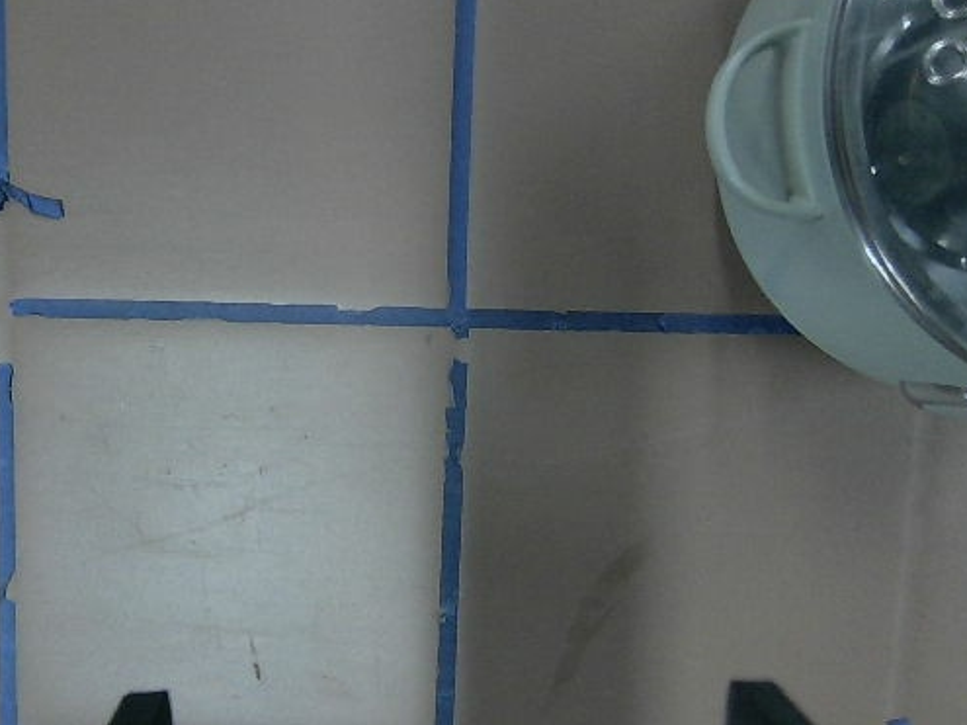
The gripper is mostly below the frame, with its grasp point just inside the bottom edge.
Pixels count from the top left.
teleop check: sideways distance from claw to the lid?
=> Right 18.6 cm.
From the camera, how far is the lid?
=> 33.1 cm.
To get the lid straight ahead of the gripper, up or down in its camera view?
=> Up.
